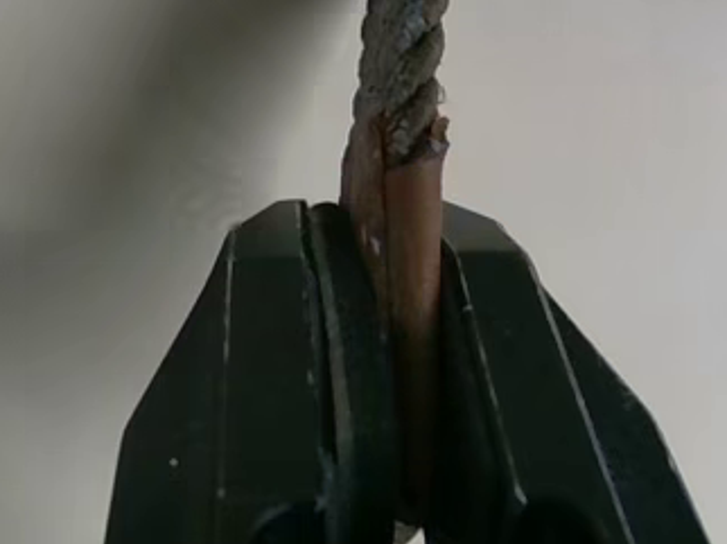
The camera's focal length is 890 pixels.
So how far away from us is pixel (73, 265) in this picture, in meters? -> about 0.119 meters
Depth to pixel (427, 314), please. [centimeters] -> about 7.1 centimeters
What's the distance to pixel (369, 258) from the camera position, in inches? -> about 2.9 inches
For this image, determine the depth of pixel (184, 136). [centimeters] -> about 12.1 centimeters
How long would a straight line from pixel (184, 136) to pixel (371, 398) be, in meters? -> about 0.067 meters
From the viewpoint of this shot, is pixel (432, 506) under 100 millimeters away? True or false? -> true
